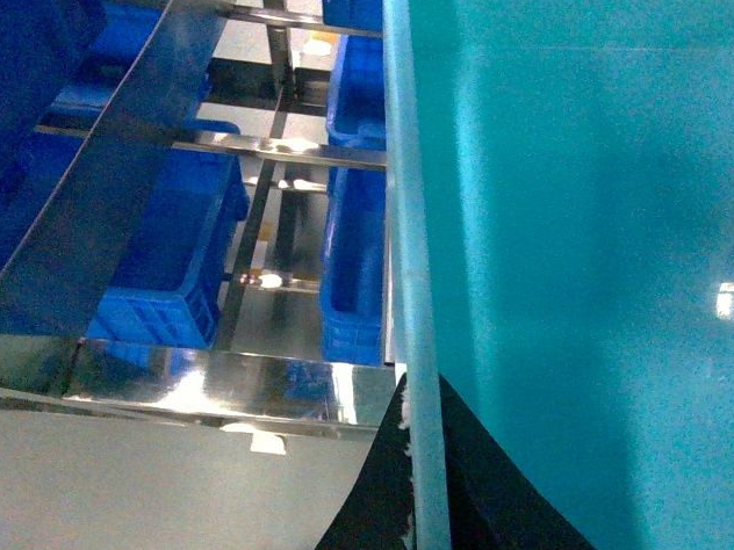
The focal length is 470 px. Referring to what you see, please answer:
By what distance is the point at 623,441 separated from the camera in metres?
0.153

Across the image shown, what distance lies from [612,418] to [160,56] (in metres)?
0.417

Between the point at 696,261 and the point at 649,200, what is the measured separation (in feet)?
0.092

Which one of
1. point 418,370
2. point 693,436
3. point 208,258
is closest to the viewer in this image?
point 418,370

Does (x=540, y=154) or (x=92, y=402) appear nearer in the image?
(x=540, y=154)

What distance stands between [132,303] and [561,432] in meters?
0.542

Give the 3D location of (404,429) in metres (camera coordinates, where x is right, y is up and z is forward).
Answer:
(0.006, -0.025, 0.075)

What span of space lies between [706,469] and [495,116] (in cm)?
14.2

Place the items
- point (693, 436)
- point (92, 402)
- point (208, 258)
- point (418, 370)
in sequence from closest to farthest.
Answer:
point (418, 370) < point (693, 436) < point (92, 402) < point (208, 258)

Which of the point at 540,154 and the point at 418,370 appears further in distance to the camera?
the point at 540,154

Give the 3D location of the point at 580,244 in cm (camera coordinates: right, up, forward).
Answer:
(7.7, 1.1, 16.9)

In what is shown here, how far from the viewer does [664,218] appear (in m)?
0.172

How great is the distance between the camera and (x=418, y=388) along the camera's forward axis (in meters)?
0.073

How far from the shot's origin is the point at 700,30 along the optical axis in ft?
0.599

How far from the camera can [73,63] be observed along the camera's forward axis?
431 mm

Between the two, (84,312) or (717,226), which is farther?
(84,312)

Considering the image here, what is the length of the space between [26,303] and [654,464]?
29.9cm

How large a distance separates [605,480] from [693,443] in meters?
0.034

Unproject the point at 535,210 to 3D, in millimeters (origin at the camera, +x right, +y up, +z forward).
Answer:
(61, 24, 170)

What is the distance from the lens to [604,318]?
163 millimetres

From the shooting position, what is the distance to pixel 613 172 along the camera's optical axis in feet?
0.575

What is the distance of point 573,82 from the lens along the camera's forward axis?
0.181 metres

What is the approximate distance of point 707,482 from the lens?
150 millimetres
